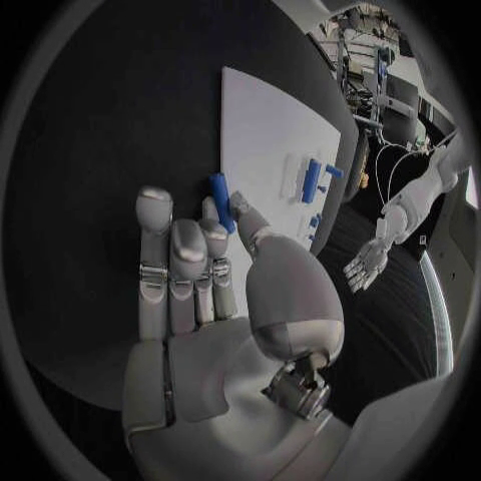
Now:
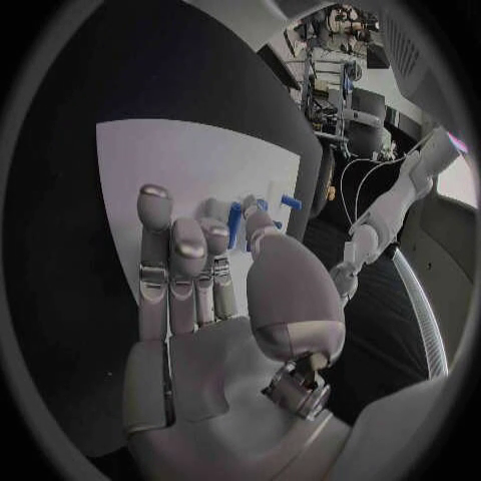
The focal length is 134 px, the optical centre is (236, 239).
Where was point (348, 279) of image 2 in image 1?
[378, 254]
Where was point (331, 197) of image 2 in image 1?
[363, 185]
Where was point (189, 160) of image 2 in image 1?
[273, 110]
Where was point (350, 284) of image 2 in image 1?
[380, 258]
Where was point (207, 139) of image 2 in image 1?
[284, 99]
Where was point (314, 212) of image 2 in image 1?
[346, 196]
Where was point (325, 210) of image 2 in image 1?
[356, 198]
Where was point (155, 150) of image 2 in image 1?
[255, 95]
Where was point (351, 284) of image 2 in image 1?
[381, 258]
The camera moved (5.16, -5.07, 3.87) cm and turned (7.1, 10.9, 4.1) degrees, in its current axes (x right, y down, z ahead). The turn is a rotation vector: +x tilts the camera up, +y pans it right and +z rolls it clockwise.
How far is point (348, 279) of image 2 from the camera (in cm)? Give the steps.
In image 1: (378, 254)
Lens distortion: too large to triangulate
Depth ≈ 30.0 cm
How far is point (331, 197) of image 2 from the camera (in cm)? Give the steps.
In image 1: (363, 185)
Lens distortion: too large to triangulate
Depth ≈ 178.9 cm
